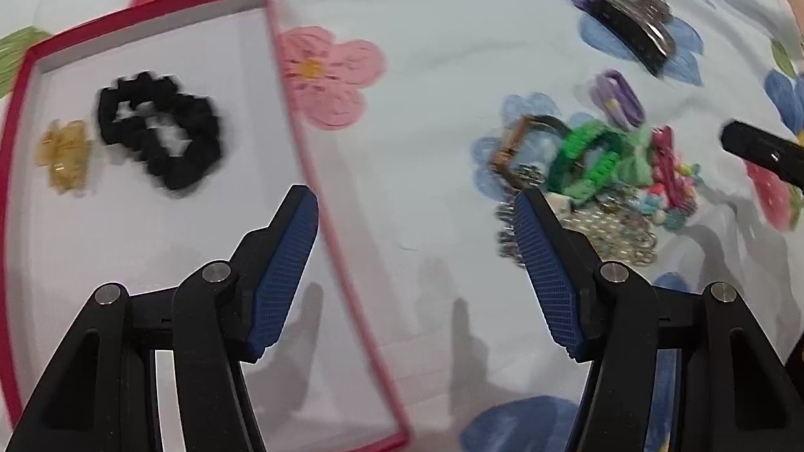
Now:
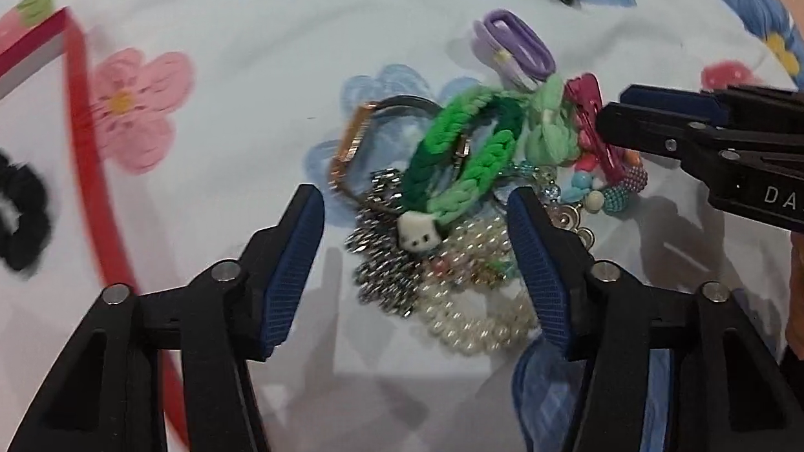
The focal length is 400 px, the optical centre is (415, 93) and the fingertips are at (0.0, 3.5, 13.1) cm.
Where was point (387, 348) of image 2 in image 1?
[520, 290]
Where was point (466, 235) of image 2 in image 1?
[581, 219]
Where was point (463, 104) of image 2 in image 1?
[587, 129]
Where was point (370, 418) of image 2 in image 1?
[505, 339]
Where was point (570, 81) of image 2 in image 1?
[655, 130]
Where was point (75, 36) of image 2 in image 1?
[268, 1]
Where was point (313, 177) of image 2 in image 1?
[476, 161]
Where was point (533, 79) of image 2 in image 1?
[631, 124]
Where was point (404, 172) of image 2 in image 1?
[543, 169]
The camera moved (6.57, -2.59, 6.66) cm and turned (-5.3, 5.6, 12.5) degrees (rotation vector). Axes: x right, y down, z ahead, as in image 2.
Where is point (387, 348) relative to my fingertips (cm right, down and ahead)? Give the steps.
In image 1: (520, 290)
Lens distortion: too large to triangulate
Depth: about 13.5 cm
Right of the camera: about -1.1 cm
Down from the camera: about 10.2 cm
Offset = (right, down, depth) - fingertips = (-1.1, 10.2, 13.5) - (0.0, 3.5, 13.1) = (-1.1, 6.7, 0.4) cm
Between the fingers? no
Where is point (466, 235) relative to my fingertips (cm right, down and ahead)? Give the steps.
In image 1: (581, 219)
Lens distortion: large, but it mostly cancels out here
With the camera's turn undone = (581, 219) rotated by (5.3, -5.6, -12.5) degrees = (552, 144)
Disparity in y = 144 - 235 = -91 px
Pixels from centre = 144 - 93 = 51 px
Depth = (focal length * move down - pixels from centre * move ahead) / disparity = (400 * (-2.59) - 51 * 6.66) / (-91) = (-1036 - 339.66) / (-91) = -1375.66 / (-91) = 15.1 cm
Right of the camera: about 2.1 cm
Down from the camera: about 5.7 cm
Offset = (right, down, depth) - fingertips = (2.1, 5.7, 15.1) - (0.0, 3.5, 13.1) = (2.1, 2.2, 2.0) cm
Between the fingers? no
